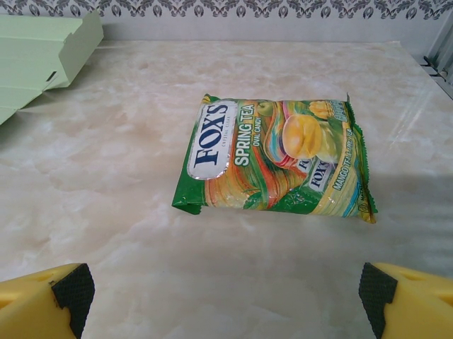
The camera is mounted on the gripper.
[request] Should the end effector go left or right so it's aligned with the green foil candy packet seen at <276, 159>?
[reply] Right
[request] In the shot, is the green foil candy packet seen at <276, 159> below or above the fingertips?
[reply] Above
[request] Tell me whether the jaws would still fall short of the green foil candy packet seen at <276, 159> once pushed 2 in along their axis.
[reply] Yep
